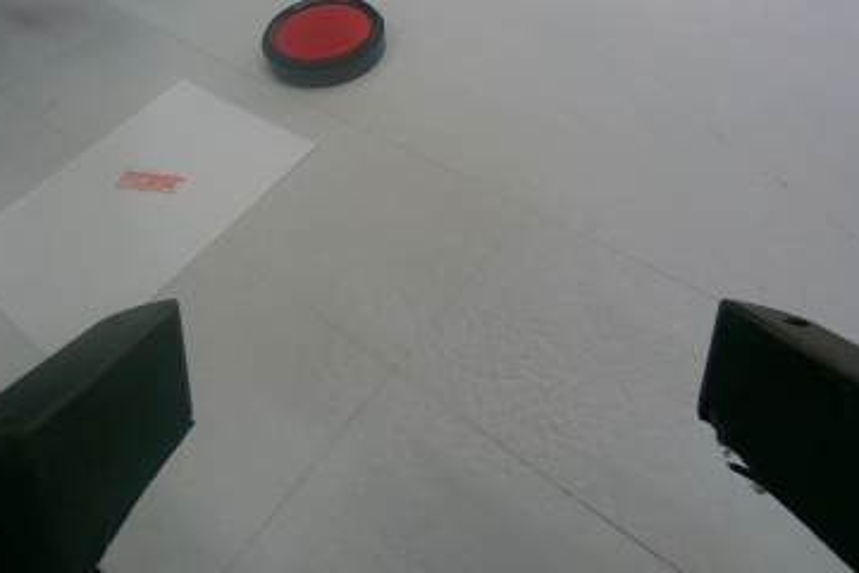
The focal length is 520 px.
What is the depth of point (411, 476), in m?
0.167
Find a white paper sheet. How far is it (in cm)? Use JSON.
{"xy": [70, 259], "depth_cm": 23.1}
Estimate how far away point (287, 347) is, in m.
0.197
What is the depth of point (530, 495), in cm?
16.1
